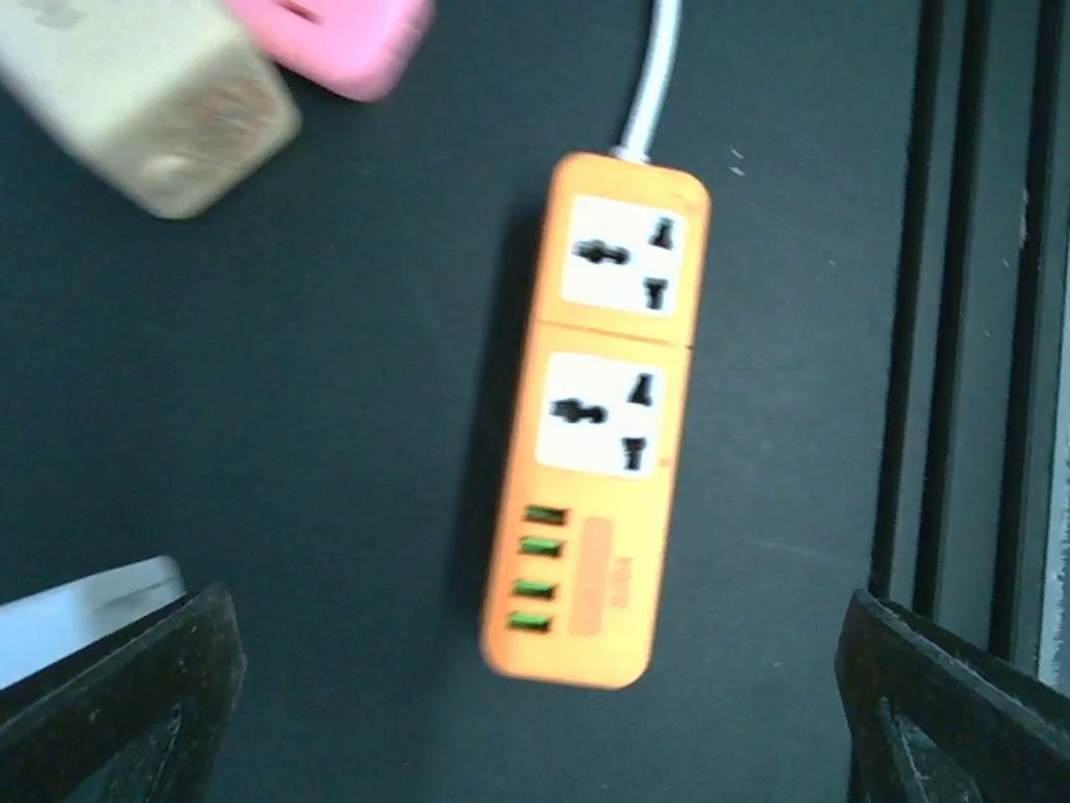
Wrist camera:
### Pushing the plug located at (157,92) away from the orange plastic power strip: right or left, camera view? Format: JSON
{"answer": "left"}

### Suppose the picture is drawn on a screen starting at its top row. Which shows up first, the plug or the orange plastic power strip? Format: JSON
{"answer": "the plug"}

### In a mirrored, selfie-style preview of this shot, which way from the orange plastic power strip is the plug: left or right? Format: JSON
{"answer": "right"}

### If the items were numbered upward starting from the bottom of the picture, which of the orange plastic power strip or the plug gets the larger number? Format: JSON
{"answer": "the plug"}

